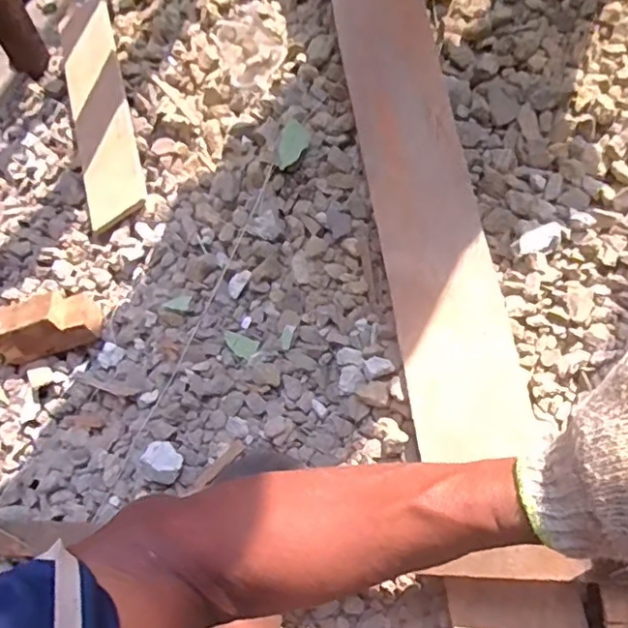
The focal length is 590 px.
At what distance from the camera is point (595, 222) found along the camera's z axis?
2.087 ft

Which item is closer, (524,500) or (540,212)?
(524,500)

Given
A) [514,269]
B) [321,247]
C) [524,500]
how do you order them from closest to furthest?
[524,500] < [514,269] < [321,247]

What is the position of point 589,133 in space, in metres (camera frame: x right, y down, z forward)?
(0.313, -0.203, 0.673)

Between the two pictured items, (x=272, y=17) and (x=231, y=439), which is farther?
(x=272, y=17)

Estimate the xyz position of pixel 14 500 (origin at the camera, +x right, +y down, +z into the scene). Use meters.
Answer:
(-0.370, 0.234, 0.732)

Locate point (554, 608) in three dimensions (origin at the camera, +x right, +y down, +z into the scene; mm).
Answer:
(207, 253, 472)

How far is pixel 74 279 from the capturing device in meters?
0.88

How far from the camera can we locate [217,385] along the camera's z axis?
2.252 feet

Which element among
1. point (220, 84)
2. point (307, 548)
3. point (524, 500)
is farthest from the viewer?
point (220, 84)

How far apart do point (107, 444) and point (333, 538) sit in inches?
19.92

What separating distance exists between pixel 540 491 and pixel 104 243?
754 millimetres

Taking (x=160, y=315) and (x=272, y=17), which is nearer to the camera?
(x=160, y=315)

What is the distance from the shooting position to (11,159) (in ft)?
3.33

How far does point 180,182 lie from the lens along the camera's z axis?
2.868ft

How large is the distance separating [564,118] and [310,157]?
0.31 metres

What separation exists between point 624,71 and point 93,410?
0.77 metres

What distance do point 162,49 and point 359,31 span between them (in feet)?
1.27

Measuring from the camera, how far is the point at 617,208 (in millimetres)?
640

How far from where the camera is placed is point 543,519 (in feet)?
0.81

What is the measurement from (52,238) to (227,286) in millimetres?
336

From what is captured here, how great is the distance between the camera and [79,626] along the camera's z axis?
0.22m

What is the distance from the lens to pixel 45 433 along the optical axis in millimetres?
769
